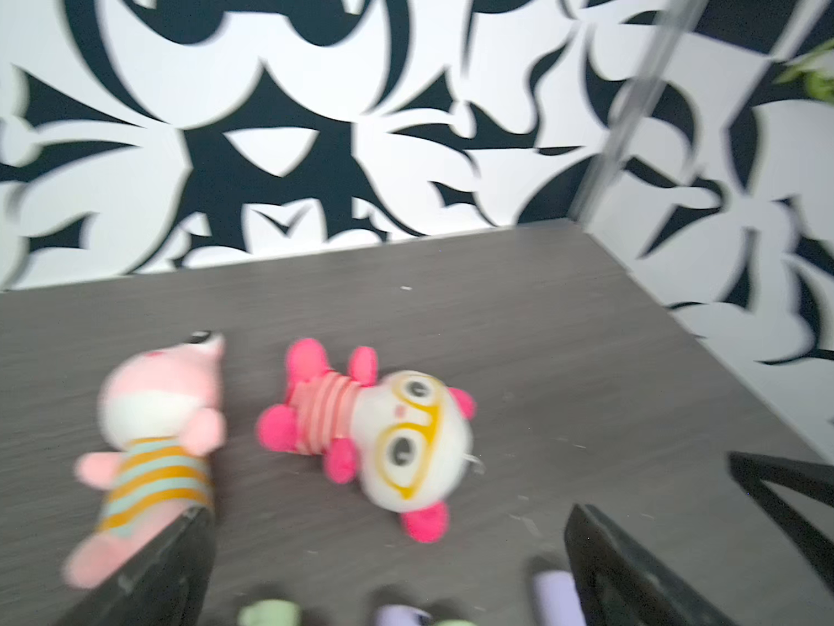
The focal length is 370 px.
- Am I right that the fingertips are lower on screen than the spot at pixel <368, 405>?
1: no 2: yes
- 2
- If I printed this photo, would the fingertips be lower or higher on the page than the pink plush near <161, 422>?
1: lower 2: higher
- 1
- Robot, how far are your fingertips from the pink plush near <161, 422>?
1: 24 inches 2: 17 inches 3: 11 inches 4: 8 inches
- 3
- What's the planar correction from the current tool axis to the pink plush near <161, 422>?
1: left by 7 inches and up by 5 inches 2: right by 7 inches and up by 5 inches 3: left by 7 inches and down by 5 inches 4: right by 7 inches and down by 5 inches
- 3
